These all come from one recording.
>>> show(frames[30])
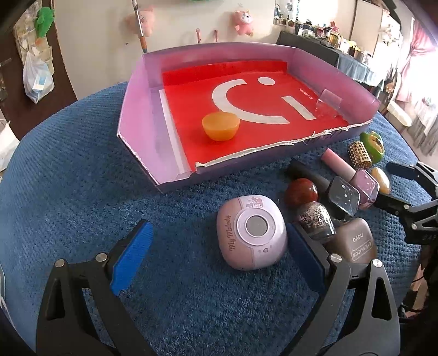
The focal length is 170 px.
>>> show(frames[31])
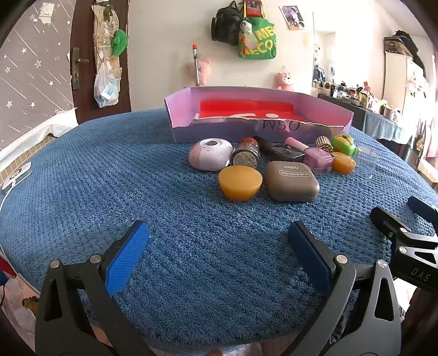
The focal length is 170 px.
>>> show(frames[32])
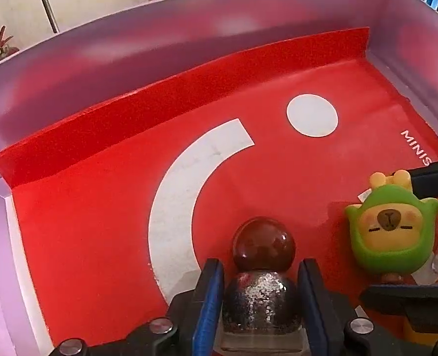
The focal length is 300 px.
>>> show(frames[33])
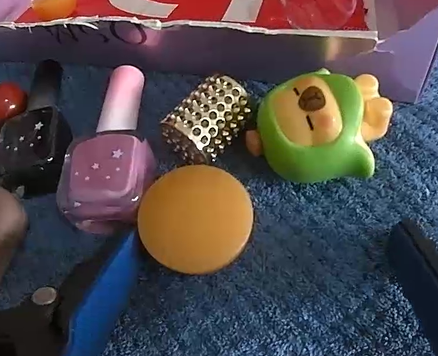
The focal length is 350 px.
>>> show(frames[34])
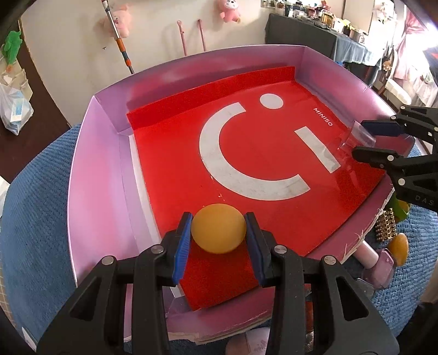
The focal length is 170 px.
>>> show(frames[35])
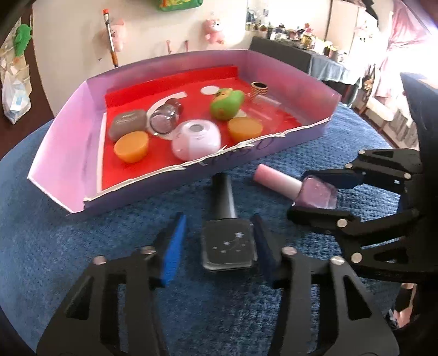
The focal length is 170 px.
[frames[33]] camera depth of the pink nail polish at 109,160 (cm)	12.5
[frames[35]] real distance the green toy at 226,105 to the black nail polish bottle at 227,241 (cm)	15.2
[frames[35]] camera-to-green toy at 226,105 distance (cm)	18.8
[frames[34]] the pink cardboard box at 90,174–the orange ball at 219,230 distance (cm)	10.5
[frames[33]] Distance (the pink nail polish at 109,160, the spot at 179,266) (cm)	4.7
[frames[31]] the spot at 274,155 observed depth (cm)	18.2
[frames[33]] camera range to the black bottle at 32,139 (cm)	13.5
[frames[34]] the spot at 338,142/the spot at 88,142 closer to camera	spot at 88,142
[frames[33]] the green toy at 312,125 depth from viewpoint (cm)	10.9
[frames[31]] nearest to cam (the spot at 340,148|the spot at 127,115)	spot at 340,148
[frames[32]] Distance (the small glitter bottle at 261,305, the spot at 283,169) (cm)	7.9
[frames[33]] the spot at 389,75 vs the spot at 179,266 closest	spot at 179,266
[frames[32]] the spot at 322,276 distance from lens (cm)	12.9
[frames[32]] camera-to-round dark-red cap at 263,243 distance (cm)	11.4
